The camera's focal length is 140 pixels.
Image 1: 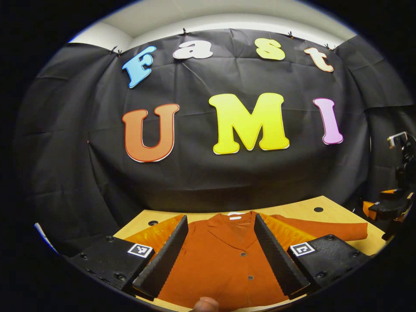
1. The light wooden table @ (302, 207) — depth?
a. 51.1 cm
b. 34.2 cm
a
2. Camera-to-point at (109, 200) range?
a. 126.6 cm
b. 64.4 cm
b
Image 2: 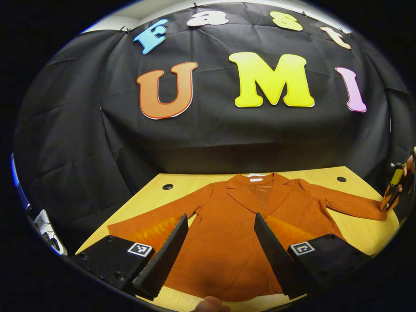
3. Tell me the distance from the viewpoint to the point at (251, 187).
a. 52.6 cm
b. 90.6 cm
a
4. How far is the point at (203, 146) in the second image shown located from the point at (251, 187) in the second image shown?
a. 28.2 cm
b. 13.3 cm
a
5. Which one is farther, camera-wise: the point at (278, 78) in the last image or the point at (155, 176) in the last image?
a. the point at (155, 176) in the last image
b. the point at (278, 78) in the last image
a
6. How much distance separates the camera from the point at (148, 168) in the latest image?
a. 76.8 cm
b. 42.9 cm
a
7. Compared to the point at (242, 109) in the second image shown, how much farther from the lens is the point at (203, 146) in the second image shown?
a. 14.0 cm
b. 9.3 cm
b
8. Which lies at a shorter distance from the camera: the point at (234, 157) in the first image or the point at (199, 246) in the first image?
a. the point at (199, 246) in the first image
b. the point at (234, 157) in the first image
a
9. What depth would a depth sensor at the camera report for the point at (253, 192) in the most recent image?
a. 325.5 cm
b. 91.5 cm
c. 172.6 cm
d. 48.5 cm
d
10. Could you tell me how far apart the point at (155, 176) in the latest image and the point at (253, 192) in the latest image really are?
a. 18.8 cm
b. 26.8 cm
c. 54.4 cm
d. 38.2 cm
c
